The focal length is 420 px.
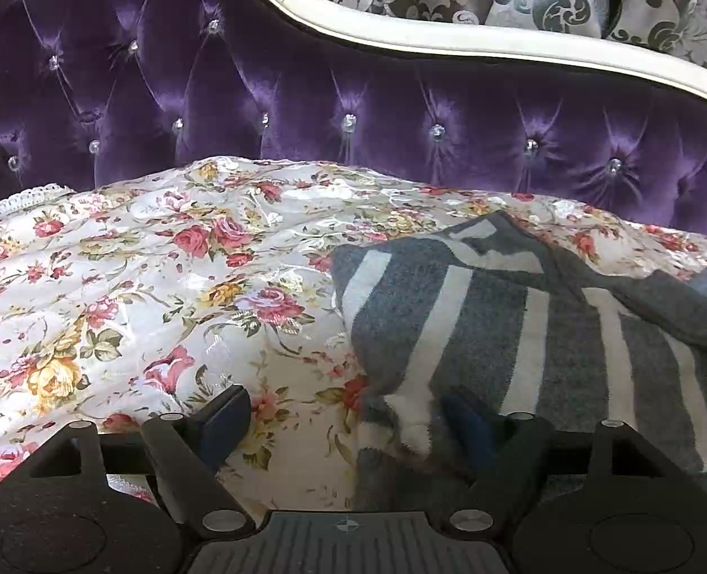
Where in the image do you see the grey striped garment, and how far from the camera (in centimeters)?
(565, 332), 16.7 centimeters

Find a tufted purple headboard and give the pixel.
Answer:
[295, 96]

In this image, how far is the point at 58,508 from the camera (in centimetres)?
5.1

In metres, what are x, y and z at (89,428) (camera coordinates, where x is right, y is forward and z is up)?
(-0.064, 0.082, -0.034)

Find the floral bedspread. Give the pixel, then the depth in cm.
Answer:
(87, 287), 18.8 cm

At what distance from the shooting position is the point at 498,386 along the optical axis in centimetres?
14.2

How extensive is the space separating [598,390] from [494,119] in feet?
0.98

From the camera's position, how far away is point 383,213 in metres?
0.28

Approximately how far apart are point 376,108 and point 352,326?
0.29 metres

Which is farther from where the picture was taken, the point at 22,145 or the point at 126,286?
the point at 22,145

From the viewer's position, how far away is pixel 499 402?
13.5 centimetres

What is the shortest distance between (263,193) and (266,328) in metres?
0.15

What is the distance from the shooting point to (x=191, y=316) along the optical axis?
0.17 m

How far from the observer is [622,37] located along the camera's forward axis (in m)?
0.32

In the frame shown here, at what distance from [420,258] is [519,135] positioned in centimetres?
23.5

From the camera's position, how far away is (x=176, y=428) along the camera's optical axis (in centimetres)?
9.4

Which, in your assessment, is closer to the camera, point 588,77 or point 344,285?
point 344,285

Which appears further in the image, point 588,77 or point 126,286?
point 588,77

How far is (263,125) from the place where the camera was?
0.40m

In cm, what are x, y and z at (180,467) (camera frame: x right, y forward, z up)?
(-3.4, 7.3, -3.6)
